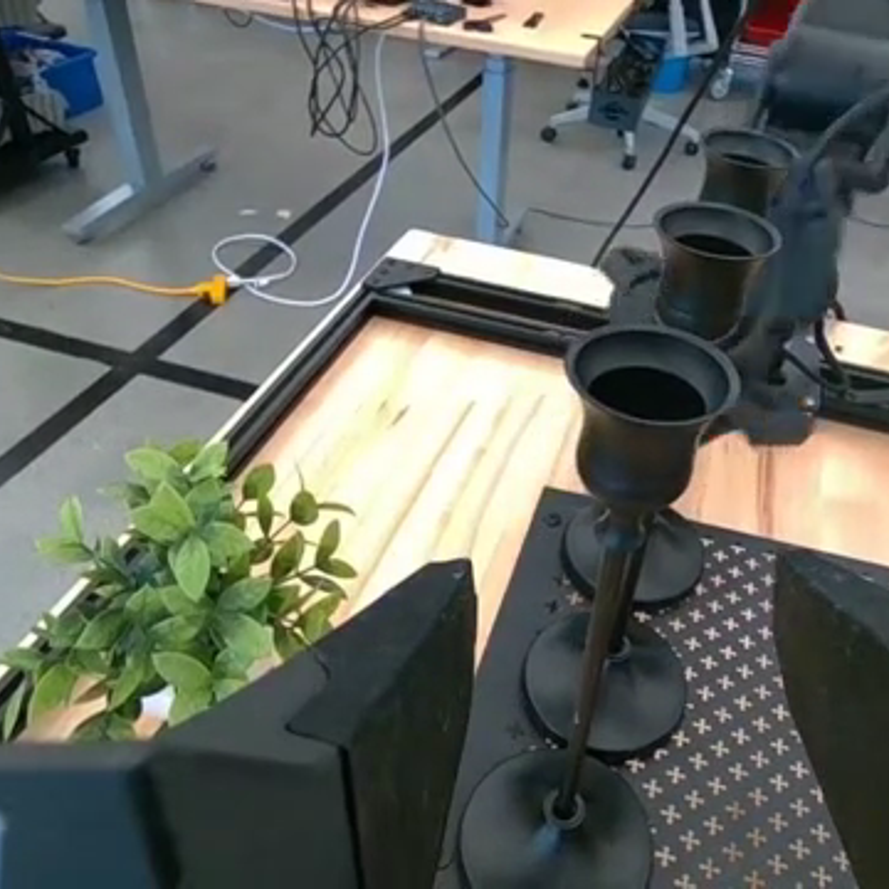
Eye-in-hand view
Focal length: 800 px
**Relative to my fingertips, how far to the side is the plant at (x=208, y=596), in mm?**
Left: 167 mm

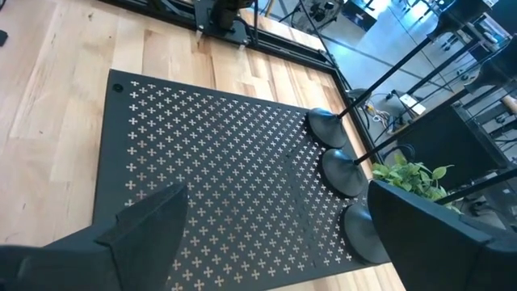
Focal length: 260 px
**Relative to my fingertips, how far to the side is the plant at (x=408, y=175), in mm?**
Right: 239 mm

